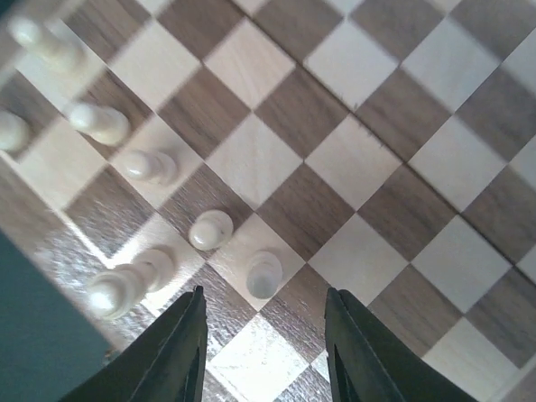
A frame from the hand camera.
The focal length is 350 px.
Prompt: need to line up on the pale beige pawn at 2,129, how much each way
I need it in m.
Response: left: 0.109 and up: 0.030

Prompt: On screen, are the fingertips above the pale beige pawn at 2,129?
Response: no

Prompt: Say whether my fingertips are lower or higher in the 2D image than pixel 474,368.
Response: higher

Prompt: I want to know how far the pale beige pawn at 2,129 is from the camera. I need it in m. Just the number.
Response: 0.145

